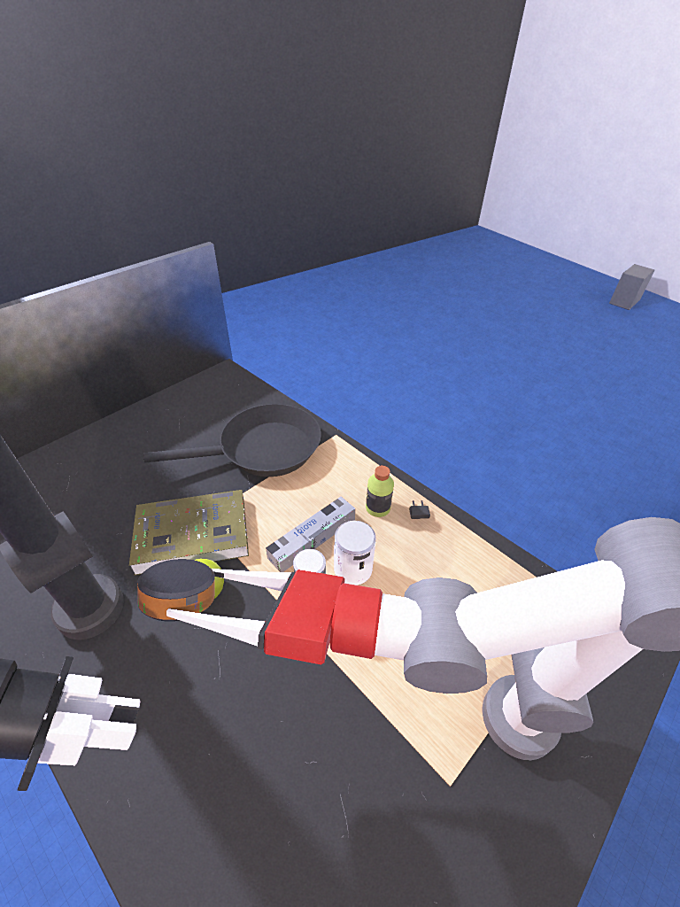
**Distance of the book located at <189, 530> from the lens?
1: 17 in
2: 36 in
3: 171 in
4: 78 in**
2

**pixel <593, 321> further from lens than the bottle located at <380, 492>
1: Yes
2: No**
1

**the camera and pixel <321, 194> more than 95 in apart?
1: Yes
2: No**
1

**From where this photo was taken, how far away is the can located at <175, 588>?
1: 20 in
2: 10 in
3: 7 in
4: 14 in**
1

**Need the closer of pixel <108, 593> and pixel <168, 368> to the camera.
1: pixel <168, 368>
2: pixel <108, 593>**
2

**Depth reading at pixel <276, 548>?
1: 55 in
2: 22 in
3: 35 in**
3

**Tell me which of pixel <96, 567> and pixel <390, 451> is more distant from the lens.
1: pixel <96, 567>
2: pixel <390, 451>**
2

